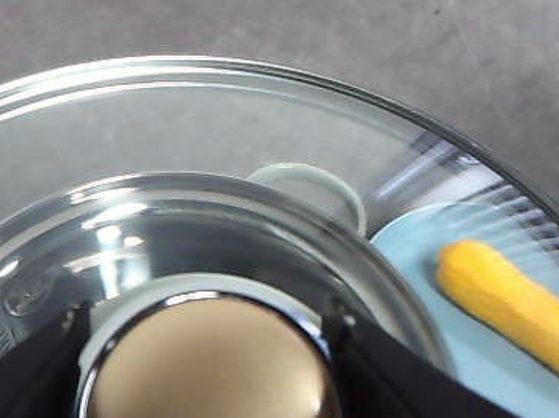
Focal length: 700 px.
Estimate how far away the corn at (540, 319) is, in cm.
41.6
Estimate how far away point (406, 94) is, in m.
0.597
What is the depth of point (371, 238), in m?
0.490
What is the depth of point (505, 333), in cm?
43.8
